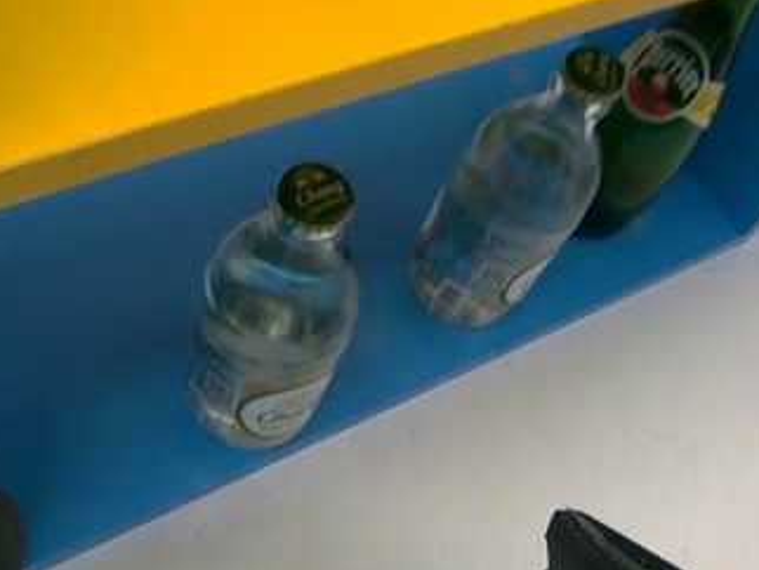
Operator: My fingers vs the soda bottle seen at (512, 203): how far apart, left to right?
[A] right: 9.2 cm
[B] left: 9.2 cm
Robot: A
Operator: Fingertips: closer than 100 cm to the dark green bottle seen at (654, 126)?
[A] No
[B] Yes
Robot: B
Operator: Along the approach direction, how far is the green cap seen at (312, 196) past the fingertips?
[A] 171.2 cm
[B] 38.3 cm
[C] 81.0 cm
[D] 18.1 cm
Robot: D
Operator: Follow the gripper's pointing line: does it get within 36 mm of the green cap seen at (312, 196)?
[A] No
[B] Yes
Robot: A
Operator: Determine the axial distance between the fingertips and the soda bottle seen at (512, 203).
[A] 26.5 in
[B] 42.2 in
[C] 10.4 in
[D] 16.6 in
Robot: C
